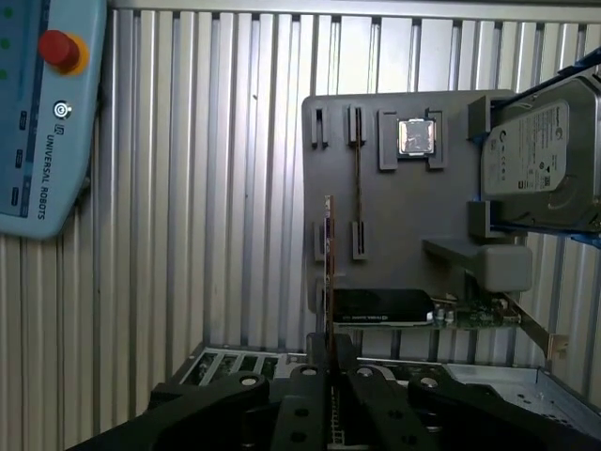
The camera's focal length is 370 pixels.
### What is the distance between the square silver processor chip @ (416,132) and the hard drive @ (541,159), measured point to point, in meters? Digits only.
0.111

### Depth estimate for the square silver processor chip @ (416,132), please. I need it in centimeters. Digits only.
34.4

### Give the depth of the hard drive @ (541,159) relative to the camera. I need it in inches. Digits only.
10.3

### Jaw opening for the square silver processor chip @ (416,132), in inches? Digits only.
1.3

